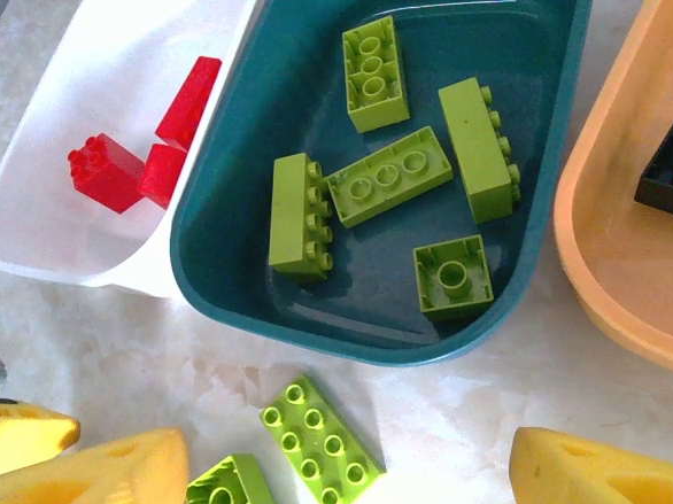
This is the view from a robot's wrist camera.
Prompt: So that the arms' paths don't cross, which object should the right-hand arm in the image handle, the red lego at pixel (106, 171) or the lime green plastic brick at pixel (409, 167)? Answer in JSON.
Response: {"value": "the lime green plastic brick"}

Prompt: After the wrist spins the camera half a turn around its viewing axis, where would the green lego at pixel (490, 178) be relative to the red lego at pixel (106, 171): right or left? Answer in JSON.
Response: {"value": "left"}

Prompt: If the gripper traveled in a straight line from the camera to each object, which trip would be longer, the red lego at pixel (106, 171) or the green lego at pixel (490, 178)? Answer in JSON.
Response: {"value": "the red lego"}

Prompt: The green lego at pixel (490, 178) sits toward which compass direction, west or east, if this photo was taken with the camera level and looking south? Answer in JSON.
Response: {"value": "west"}

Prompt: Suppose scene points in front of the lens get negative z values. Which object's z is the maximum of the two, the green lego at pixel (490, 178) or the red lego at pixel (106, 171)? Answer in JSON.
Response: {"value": "the green lego"}

